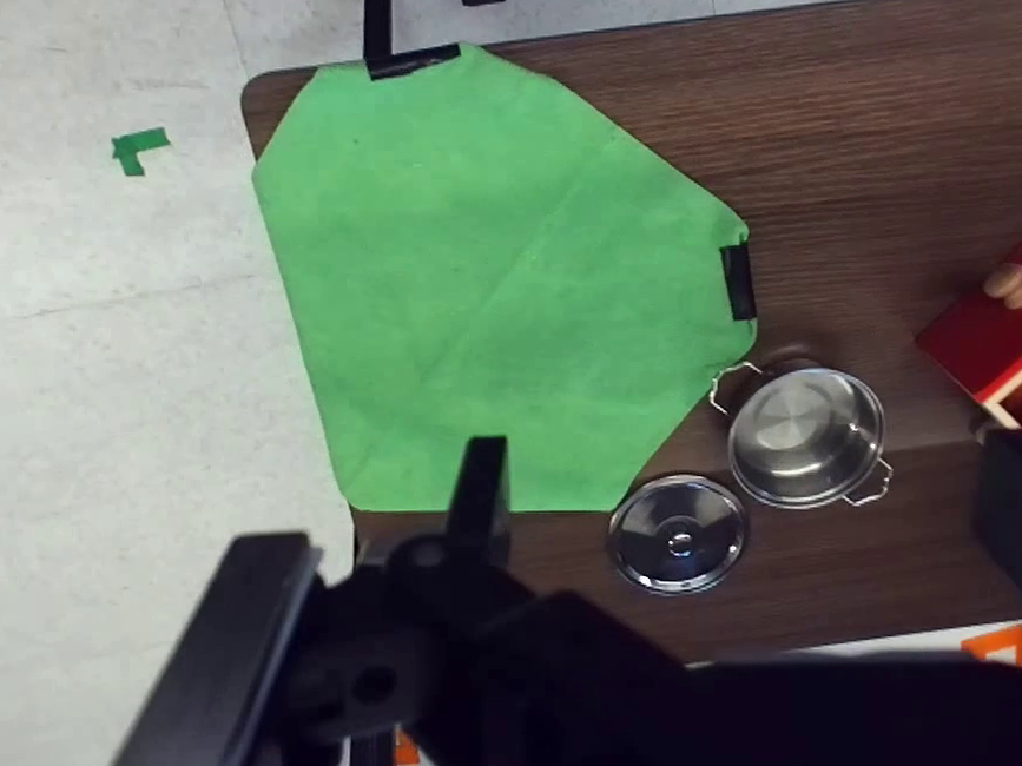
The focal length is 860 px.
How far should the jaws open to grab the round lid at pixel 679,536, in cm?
I'd say 9 cm.
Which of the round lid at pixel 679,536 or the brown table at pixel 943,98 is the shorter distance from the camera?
The brown table is closer.
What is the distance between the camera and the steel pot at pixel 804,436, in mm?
It's about 548 mm away.
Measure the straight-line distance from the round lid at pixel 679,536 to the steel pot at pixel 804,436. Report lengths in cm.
Straight line: 11 cm.
